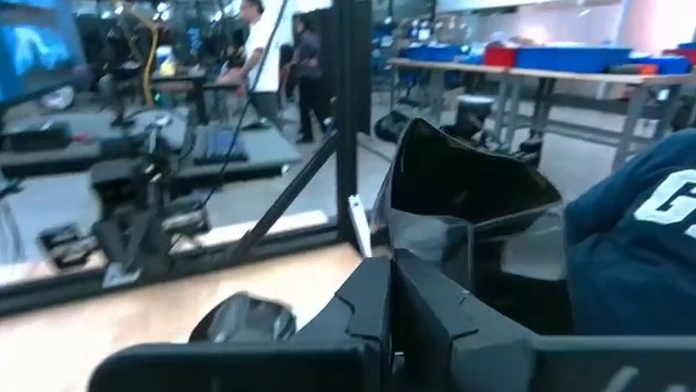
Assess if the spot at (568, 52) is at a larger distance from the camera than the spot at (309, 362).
yes
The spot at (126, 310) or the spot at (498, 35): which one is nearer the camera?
the spot at (126, 310)
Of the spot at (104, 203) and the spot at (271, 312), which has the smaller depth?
the spot at (271, 312)
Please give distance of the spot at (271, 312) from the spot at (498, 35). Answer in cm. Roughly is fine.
510cm
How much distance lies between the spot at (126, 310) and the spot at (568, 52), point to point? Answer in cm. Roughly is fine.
398cm
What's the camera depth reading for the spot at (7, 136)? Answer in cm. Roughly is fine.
87cm
